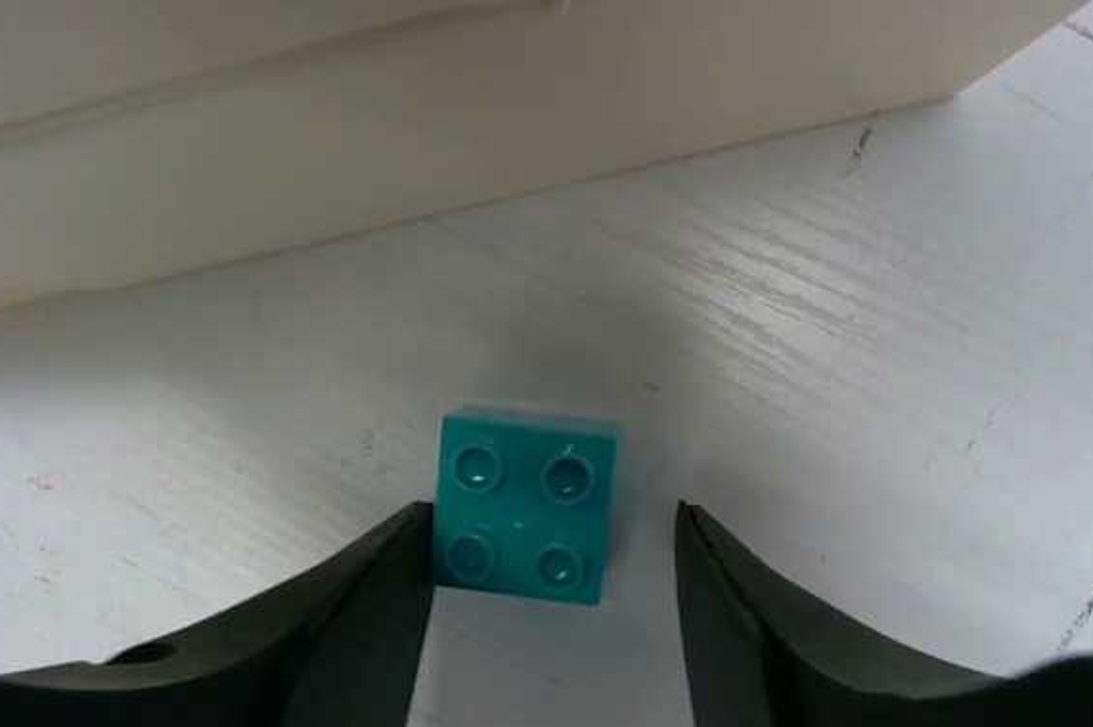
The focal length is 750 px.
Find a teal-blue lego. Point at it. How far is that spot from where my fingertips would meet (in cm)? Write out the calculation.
Where the fingertips would meet: pixel (554, 523), depth ≈ 14.9 cm
Teal-blue lego: pixel (523, 481), depth ≈ 13.3 cm
Ahead = object depth - fingertip depth = 13.3 - 14.9 = -1.6 cm
Right of the fingertips ≈ -0.5 cm
Down from the fingertips ≈ -0.9 cm
Total distance = √(ahead² + right² + down²) = √((-1.6)² + (-0.5)² + (-0.9)²) = 1.9 cm
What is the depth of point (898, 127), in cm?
13.7
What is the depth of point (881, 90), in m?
0.120
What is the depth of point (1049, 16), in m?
0.101
